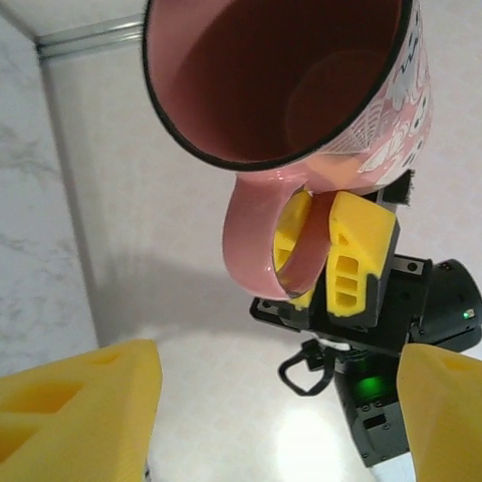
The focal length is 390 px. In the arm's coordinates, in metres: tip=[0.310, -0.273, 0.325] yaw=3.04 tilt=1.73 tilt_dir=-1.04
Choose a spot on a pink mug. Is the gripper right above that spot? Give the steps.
Pink mug: at (303, 94)
Where the gripper would land: left of the picture
Gap right in the picture ~ -0.111 m, ignoring height (the point only appears right of the landing spot because of the viewpoint)
Gap up in the picture ~ 0.092 m
Picture right, in the arm's axes = (cos(yaw), sin(yaw)) = (cos(3.04), sin(3.04)) = (-0.995, 0.101)
Picture up, in the arm's axes = (-sin(yaw), cos(yaw)) = (-0.101, -0.995)
Move = gap right * picture right + gap up * picture up = -0.111 * (-0.995, 0.101) + 0.092 * (-0.101, -0.995) = (0.101, -0.103) m
New position = tip + move = (0.310, -0.273) + (0.101, -0.103) = (0.411, -0.376) m
Length of the move = sqrt(0.101**2 + (-0.103)**2) = 0.144 m
Lined up (within 0.02 m)? 0.144 >= 0.02, so no
